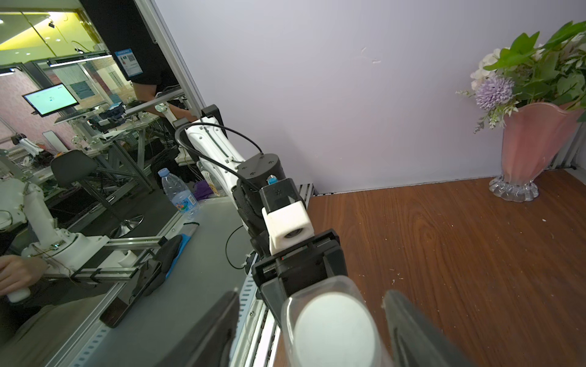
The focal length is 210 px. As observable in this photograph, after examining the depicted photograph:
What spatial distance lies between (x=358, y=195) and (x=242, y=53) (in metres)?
0.515

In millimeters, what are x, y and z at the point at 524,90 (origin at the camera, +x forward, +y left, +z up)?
(381, -410, 165)

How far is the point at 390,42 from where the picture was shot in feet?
1.571

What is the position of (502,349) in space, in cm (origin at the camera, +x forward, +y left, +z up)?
(31.6, -30.7, -23.7)

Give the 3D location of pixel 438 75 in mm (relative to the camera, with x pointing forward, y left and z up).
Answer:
(495, -325, 246)

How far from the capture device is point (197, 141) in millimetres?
395

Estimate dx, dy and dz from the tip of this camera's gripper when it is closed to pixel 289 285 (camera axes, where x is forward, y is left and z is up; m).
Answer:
(0.100, 0.014, -0.038)

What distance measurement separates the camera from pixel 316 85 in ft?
1.825

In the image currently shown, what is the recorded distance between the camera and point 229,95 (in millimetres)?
619

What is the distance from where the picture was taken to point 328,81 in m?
0.547

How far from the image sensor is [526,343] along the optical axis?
0.314 metres

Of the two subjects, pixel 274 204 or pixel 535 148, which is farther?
pixel 535 148

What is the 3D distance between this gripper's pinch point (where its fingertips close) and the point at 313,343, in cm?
2.3

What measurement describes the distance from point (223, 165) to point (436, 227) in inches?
19.99

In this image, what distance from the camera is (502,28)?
0.434 meters

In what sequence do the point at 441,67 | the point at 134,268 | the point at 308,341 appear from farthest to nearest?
the point at 134,268, the point at 441,67, the point at 308,341

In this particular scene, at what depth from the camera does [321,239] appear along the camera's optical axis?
0.713ft

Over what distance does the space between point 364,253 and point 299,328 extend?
438 mm

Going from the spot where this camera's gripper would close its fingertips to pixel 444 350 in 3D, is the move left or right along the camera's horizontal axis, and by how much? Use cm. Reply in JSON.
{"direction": "right", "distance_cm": 4.2}

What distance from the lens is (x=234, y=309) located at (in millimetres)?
91

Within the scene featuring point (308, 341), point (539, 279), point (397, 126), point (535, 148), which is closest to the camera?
point (308, 341)

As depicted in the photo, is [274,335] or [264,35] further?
[264,35]

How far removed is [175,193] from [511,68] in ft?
3.237

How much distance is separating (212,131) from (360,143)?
0.412 m

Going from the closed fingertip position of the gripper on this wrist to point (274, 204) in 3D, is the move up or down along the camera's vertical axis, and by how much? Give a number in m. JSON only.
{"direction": "up", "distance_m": 0.034}

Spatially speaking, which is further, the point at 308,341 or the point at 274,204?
the point at 274,204

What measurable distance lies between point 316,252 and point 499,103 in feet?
1.551
